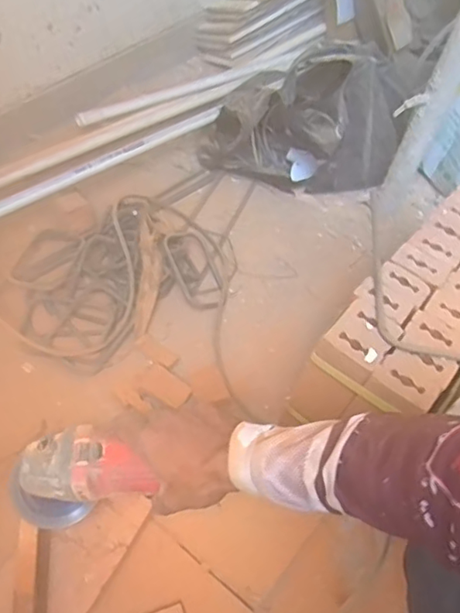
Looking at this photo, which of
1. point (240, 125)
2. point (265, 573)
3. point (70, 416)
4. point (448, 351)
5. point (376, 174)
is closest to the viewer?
point (448, 351)

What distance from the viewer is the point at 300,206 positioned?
1.02 metres

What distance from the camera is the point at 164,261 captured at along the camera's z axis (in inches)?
32.89

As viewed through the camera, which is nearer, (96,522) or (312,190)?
(96,522)

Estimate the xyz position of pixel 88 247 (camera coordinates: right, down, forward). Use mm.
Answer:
(-221, -92, 879)

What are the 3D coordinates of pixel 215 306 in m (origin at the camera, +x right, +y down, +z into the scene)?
(-0.022, 0.000, 0.858)

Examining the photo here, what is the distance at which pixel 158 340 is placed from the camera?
0.81 metres

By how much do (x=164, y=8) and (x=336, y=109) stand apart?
1.457 feet

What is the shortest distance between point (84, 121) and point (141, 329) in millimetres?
419

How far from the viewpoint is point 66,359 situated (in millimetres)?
778

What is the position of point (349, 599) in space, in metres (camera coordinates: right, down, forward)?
(0.141, 0.346, 0.656)

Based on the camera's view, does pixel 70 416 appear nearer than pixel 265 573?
No

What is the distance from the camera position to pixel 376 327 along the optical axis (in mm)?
610

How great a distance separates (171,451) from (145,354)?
0.34 meters

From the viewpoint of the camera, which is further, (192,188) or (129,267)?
(192,188)

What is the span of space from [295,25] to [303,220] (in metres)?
0.56

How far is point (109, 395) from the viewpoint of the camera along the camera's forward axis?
29.68 inches

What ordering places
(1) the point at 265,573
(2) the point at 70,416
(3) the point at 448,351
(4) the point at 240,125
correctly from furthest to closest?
(4) the point at 240,125, (2) the point at 70,416, (1) the point at 265,573, (3) the point at 448,351

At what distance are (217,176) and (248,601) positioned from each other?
70.7cm

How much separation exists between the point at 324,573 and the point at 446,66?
2.353 ft

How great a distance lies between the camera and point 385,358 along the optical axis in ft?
1.93

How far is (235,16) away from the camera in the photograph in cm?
117.5

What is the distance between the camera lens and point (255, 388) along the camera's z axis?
79.8cm
